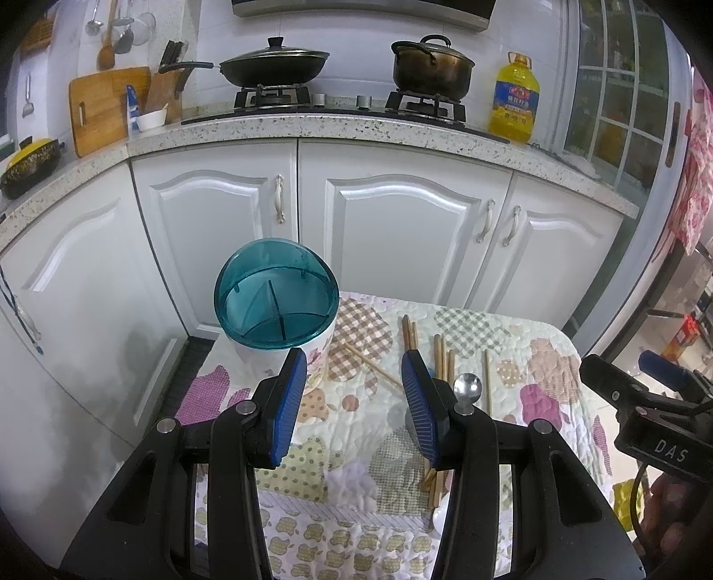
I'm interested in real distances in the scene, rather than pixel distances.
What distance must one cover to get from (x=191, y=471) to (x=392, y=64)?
3.685 feet

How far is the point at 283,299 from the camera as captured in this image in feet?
0.995

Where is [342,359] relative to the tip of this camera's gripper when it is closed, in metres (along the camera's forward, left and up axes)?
(0.211, 0.013, -0.051)

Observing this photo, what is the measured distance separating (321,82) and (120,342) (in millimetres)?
1061

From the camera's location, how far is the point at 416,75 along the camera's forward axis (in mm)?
523

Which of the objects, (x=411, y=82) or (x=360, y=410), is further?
(x=411, y=82)

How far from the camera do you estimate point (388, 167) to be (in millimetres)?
485

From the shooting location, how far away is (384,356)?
35.0 centimetres

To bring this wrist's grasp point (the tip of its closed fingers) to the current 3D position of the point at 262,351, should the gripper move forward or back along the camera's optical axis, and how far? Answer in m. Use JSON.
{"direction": "forward", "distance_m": 0.083}

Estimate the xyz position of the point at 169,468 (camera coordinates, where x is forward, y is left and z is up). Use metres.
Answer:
(0.048, 0.048, -0.046)

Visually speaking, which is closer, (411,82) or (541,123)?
(411,82)

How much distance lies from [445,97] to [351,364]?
0.670 metres

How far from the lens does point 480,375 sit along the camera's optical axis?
332 mm

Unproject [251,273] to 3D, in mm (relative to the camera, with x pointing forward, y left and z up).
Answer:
(283, 110, 20)

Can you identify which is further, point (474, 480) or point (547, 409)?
point (547, 409)

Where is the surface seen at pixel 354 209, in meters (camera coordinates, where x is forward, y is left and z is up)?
(0.548, -0.004, 0.169)

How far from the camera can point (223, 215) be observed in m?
0.562

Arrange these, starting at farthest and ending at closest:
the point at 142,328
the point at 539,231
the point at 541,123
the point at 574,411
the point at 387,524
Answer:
the point at 541,123, the point at 142,328, the point at 539,231, the point at 574,411, the point at 387,524

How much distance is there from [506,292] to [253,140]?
0.714 m

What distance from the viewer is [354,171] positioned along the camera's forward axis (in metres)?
0.494

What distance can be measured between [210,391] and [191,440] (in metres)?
0.263

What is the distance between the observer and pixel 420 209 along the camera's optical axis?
539 millimetres

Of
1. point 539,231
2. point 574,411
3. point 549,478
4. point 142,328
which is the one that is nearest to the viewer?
point 549,478

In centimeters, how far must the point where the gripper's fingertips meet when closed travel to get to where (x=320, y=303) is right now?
15.2

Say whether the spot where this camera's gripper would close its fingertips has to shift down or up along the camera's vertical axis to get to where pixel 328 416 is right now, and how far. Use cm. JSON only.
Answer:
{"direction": "down", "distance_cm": 10.3}

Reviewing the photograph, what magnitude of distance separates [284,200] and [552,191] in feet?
1.956

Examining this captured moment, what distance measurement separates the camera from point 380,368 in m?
0.333
